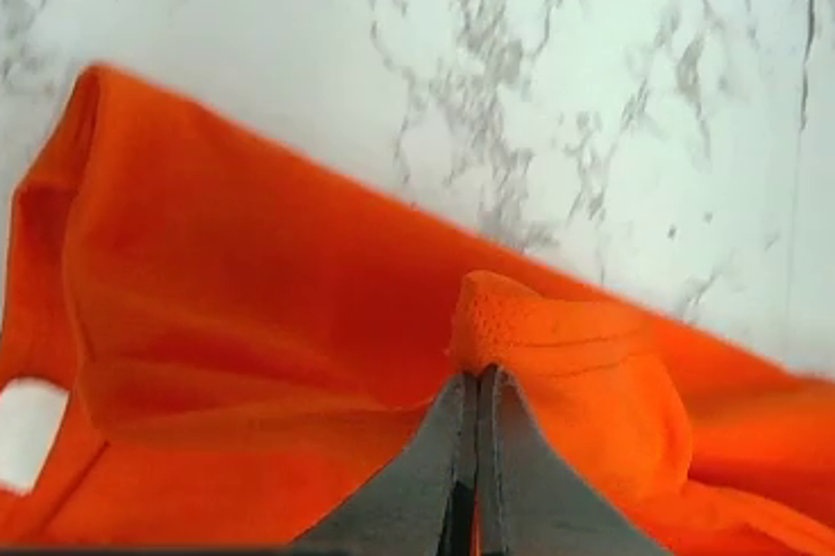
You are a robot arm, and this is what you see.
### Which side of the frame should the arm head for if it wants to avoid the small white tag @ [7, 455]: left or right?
Right.

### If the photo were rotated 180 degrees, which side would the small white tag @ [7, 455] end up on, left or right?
Right.

